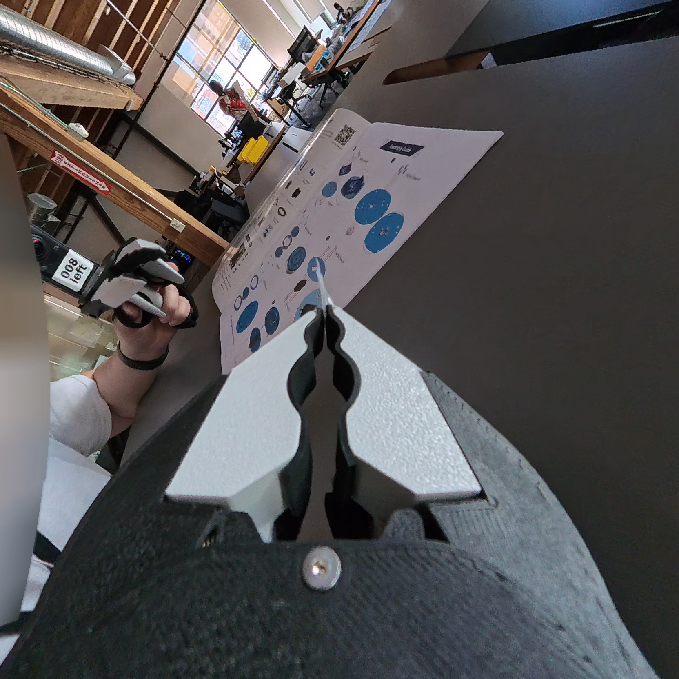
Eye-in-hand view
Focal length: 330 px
At what distance from the camera does pixel (531, 580) appear in millimeters? Reply in plain English.

Maybe 53 millimeters.

Can you tell how far pixel (265, 124) is from the camera in millimeters? Reply in plain English.

Roughly 4245 millimeters.

I'd like to know how much farther pixel (61, 23) is than pixel (255, 499) from where the camera is. Measure in millimeters. Reply in plain English.

4259 millimeters, approximately.

Of pixel (223, 246) and pixel (248, 328), which is a longer way from the camera? Reply in plain English.

Pixel (223, 246), by depth.

